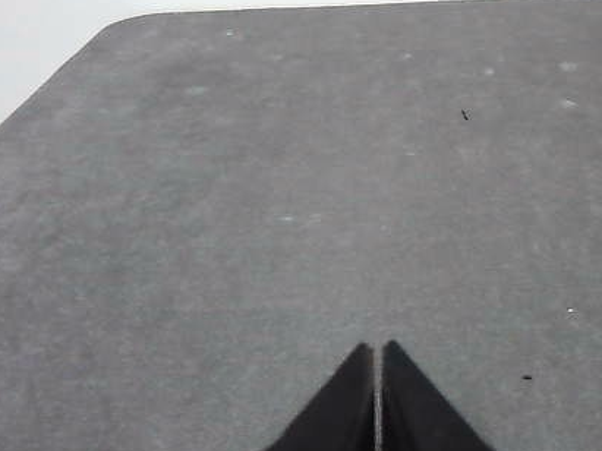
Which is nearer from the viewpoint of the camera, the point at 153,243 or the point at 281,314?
the point at 281,314

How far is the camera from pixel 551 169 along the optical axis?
0.39 metres

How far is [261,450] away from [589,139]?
0.959 feet

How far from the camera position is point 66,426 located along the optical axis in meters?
0.28

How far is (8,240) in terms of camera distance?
1.272 feet

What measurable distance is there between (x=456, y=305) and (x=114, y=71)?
0.41m

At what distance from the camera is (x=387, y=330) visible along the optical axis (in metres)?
0.29

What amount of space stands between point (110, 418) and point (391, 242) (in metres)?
0.15

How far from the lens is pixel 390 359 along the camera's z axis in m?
0.11

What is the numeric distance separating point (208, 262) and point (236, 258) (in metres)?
0.01

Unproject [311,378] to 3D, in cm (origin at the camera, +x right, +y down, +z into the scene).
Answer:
(0.4, 6.3, 27.7)

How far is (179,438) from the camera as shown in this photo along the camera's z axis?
0.26 m

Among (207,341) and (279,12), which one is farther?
(279,12)

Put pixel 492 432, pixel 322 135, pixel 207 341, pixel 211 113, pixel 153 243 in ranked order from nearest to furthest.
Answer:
1. pixel 492 432
2. pixel 207 341
3. pixel 153 243
4. pixel 322 135
5. pixel 211 113

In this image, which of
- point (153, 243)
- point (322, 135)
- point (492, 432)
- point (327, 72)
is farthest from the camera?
point (327, 72)

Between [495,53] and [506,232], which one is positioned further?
[495,53]

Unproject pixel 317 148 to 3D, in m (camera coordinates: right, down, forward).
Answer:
(0.011, -0.051, 0.441)

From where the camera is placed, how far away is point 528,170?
0.39 metres

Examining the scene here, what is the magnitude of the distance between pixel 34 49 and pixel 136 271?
490 millimetres

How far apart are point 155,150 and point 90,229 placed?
92 millimetres

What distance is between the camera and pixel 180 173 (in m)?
0.43

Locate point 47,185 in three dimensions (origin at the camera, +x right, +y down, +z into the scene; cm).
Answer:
(-15.6, -2.5, 43.6)

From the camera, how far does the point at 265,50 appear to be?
0.61 m
